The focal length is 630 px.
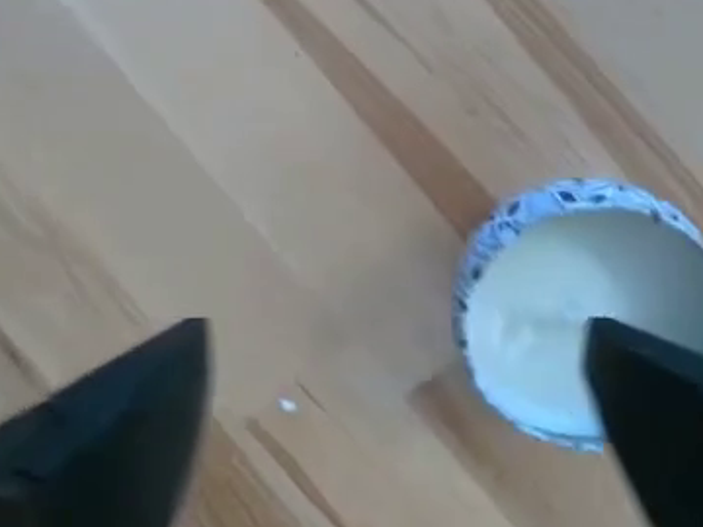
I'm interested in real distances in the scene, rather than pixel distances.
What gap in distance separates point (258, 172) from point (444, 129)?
0.053 metres

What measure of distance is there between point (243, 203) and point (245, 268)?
1.9 centimetres

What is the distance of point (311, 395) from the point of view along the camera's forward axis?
195 millimetres

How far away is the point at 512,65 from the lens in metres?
0.160

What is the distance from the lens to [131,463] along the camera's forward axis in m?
0.076

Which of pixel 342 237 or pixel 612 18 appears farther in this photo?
pixel 342 237

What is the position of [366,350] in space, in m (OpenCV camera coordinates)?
(0.004, 0.025, 0.188)

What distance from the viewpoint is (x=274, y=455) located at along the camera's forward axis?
0.665 feet

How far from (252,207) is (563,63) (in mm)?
93

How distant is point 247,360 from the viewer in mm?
195

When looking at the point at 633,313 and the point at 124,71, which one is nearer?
the point at 633,313

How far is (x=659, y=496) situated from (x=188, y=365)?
6.9 cm

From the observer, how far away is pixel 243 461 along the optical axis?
0.673 ft

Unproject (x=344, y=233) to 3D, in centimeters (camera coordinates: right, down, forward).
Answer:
(-0.2, -0.9, 18.0)

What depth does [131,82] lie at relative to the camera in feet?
0.584

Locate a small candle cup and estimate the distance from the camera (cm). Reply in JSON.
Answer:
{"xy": [541, 315], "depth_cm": 15.1}

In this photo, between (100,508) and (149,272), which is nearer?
(100,508)

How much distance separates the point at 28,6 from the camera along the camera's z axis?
0.177m
